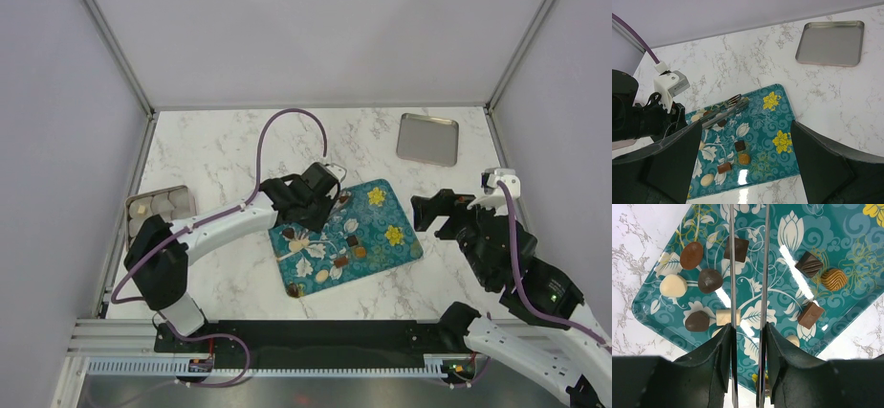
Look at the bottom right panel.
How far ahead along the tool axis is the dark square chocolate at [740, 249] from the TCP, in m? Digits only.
0.102
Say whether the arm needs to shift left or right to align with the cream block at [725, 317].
left
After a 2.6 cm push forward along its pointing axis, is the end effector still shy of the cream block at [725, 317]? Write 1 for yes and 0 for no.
1
